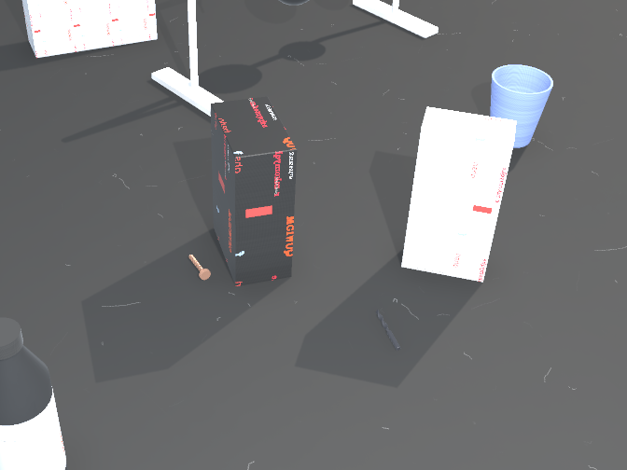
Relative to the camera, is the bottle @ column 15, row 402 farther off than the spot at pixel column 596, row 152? no
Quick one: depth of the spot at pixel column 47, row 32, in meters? 1.291 metres
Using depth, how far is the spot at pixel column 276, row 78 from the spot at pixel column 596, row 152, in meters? 0.452 metres
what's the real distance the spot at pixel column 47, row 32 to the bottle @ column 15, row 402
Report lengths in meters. 0.781 metres
